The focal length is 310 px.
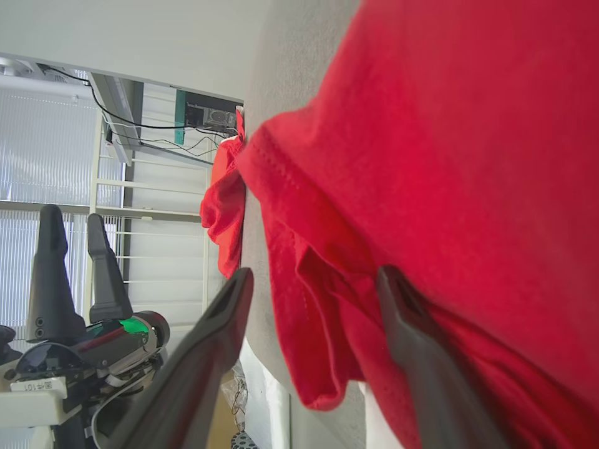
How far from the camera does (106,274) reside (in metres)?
0.226

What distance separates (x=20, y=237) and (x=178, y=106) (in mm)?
1475

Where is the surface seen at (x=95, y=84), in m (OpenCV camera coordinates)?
(-0.642, -0.441, 1.018)

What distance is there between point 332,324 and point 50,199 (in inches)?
101.38

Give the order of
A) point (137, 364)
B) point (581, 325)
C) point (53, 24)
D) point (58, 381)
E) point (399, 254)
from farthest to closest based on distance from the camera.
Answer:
point (53, 24) → point (137, 364) → point (58, 381) → point (399, 254) → point (581, 325)

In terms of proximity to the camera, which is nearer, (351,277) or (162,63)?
(351,277)

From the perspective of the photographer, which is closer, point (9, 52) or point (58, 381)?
point (58, 381)

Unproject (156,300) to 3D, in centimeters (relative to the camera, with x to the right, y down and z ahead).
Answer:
(-106.6, 56.6, 230.1)

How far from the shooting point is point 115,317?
21.9cm

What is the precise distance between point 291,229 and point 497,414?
73 millimetres

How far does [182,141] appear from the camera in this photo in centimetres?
156.2

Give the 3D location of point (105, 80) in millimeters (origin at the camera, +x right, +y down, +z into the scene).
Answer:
(-635, -470, 1058)

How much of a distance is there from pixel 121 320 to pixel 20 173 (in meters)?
2.495

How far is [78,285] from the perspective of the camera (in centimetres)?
201.6

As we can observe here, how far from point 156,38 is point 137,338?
2.838 feet

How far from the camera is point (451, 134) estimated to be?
0.234 feet

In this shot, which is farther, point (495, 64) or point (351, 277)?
point (351, 277)

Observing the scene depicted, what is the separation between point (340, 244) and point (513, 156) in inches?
2.08

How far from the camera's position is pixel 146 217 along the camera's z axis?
2.354 meters

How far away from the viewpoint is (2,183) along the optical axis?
6.571ft

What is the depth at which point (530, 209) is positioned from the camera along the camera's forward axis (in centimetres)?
5.9

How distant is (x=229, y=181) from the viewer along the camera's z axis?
1.232 ft

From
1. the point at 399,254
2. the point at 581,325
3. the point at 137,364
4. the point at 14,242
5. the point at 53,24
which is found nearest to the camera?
the point at 581,325
